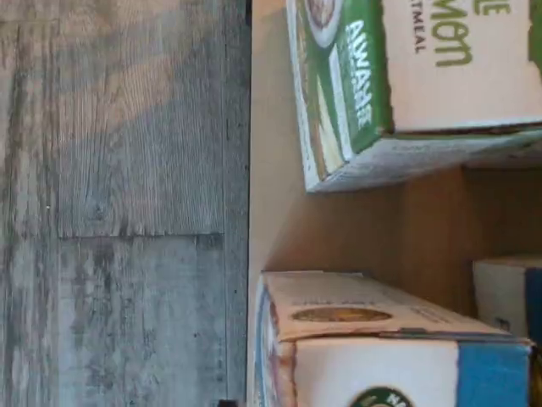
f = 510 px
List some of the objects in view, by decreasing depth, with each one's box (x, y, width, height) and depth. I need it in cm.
- white and blue box: [473, 255, 69, 90]; 27.6 cm
- green oatmeal box: [286, 0, 256, 192]; 13.3 cm
- white and blue box: [249, 271, 284, 136]; 13.2 cm

